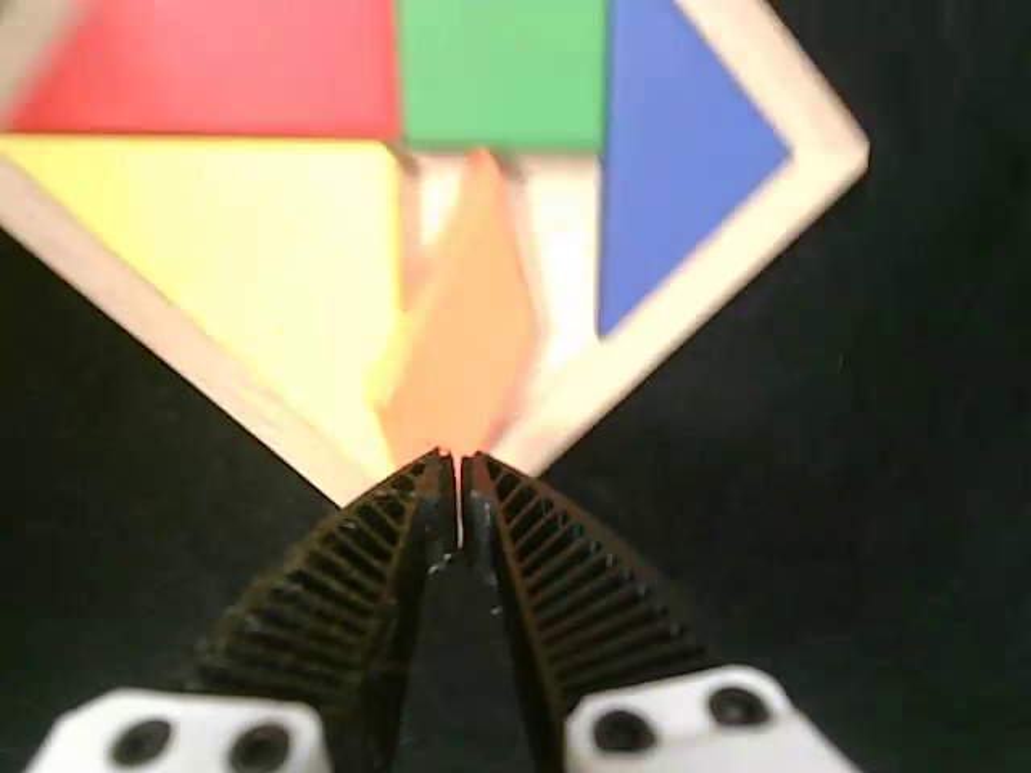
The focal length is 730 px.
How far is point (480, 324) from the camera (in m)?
0.145
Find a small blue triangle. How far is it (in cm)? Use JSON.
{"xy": [688, 144], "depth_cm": 14.1}
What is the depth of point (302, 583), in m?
0.097
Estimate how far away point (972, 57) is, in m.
0.143
